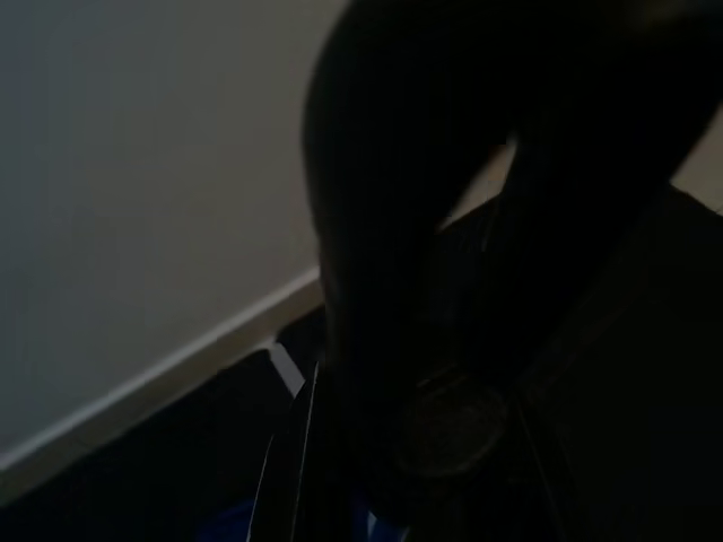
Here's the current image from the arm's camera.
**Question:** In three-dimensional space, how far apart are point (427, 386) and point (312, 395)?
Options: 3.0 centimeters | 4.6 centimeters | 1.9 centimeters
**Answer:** 1.9 centimeters

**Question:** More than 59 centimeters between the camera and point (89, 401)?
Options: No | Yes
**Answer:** Yes

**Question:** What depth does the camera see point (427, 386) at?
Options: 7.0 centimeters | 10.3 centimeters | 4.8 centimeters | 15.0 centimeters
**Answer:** 7.0 centimeters

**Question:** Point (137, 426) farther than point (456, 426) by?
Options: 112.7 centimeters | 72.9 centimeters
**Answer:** 72.9 centimeters

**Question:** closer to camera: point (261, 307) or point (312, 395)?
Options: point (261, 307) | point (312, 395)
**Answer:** point (312, 395)

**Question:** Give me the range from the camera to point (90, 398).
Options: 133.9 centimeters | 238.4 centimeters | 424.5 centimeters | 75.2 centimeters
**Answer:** 75.2 centimeters

